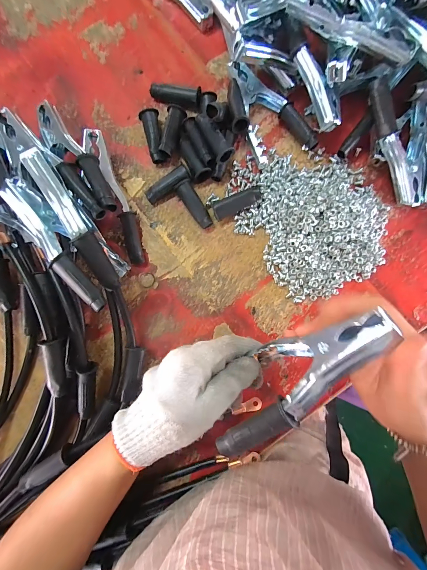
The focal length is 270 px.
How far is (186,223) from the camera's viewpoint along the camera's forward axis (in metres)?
0.341

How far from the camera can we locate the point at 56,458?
0.286 m

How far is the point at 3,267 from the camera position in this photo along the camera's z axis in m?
0.319

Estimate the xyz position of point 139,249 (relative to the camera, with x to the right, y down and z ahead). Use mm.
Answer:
(-89, -43, 325)

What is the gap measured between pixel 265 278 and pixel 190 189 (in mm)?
143

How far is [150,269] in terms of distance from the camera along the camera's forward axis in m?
0.337

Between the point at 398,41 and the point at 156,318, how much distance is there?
0.393 meters

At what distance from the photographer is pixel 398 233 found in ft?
1.136

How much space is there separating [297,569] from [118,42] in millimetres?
557

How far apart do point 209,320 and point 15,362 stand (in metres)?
0.238

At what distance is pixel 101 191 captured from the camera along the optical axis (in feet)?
0.887

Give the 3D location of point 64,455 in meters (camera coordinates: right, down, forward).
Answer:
(-0.156, 0.179, 0.282)

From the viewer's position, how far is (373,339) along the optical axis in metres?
0.165

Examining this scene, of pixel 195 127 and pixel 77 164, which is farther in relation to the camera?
pixel 195 127

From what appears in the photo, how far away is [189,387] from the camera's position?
0.215 meters

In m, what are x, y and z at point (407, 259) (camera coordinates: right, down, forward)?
(0.249, -0.033, 0.345)

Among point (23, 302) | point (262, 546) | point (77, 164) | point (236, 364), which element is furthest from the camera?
point (23, 302)

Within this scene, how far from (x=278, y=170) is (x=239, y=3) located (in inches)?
6.42

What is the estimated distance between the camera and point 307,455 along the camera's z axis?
35.2 cm

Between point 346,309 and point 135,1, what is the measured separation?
478mm

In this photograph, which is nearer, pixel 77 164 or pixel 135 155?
pixel 77 164

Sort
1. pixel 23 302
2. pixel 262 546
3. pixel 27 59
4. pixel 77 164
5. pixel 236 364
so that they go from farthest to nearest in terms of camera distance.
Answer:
pixel 27 59, pixel 23 302, pixel 77 164, pixel 236 364, pixel 262 546

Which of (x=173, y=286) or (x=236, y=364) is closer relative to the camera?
(x=236, y=364)
